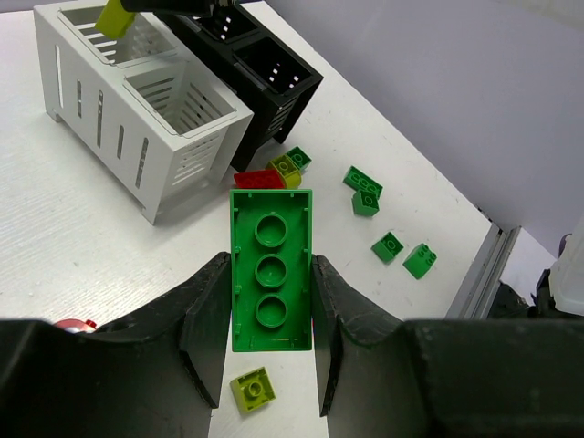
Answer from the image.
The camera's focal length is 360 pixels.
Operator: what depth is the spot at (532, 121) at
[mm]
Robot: 628 millimetres.
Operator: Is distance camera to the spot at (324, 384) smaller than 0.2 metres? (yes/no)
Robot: Yes.
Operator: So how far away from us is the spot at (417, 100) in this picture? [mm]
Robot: 727 millimetres.
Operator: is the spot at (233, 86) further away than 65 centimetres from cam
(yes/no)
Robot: No.
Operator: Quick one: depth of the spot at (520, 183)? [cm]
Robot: 68.5 centimetres.
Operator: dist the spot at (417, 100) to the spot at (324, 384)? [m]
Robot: 0.745 metres.
